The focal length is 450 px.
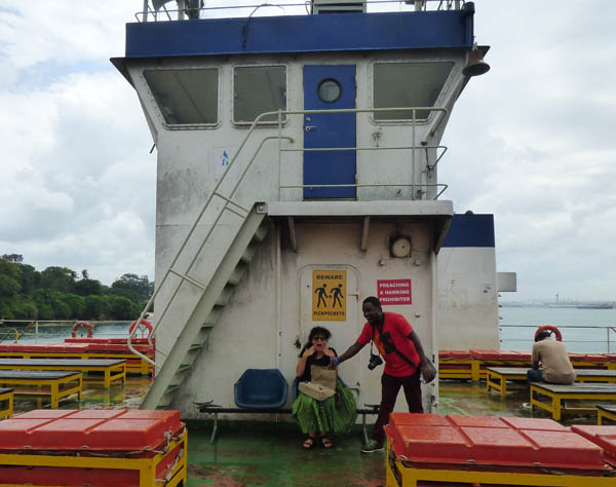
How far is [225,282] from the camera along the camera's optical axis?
16.9 feet

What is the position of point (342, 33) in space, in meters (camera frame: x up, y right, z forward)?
(2.75, 0.45, 5.93)

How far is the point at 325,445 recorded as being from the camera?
16.6ft

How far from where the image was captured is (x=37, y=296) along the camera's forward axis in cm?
4847

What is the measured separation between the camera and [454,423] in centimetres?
355

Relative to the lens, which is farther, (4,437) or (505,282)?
(505,282)

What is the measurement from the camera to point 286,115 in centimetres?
604

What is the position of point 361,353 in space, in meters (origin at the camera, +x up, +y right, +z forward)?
(-1.42, 0.70, 5.84)

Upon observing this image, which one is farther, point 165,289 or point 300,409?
point 165,289

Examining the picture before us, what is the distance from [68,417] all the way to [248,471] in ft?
5.81

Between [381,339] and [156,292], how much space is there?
2577 mm

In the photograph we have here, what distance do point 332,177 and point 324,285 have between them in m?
1.41

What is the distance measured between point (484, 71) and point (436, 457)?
14.9 feet

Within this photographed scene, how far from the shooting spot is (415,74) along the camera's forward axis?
6035 mm

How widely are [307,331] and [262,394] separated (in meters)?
0.96

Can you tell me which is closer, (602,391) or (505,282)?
(602,391)

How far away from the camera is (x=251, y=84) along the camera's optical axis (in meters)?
6.09

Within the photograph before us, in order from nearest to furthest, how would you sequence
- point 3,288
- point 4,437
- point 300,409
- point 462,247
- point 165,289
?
point 4,437, point 300,409, point 165,289, point 462,247, point 3,288

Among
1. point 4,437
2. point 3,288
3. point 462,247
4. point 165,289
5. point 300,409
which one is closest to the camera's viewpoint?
point 4,437

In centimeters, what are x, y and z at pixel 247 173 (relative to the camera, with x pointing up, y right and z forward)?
(94, -80, 606)

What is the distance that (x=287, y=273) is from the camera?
5910 mm

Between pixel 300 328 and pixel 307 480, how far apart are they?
1.96m

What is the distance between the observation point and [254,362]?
585 cm
